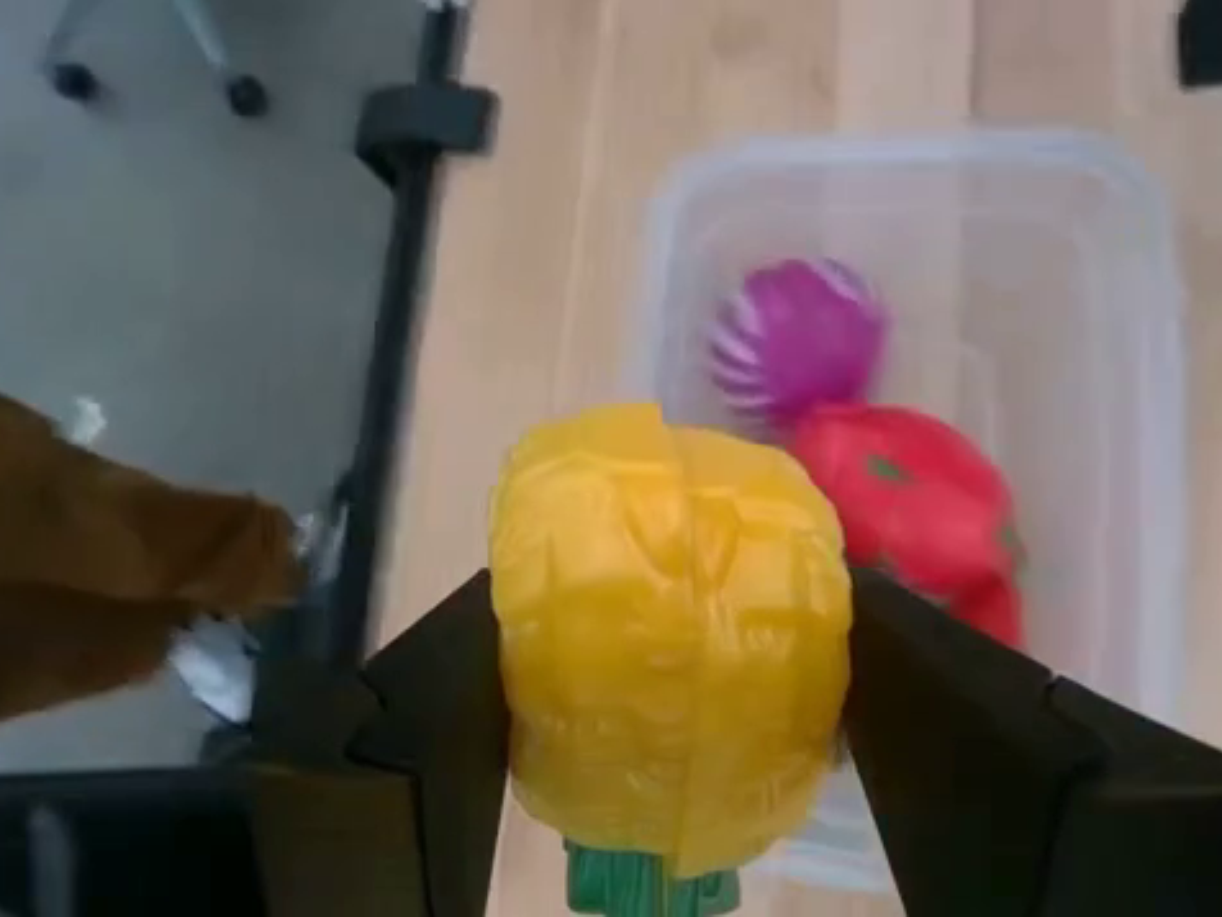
Width across the purple striped toy located at (x=791, y=340), please. Answer in mm. Digits only.
53
Is the red toy located at (x=907, y=497) farther from the camera than the yellow toy pepper located at (x=673, y=633), or is it the other way around?
red toy
camera to the tub located at (x=928, y=150) distance pls
Answer in mm. Digits only.
208
Give an estimate of the distance between the purple striped toy located at (x=791, y=340) and the red toy located at (x=907, y=497). Answer in mm. Digits only.
54
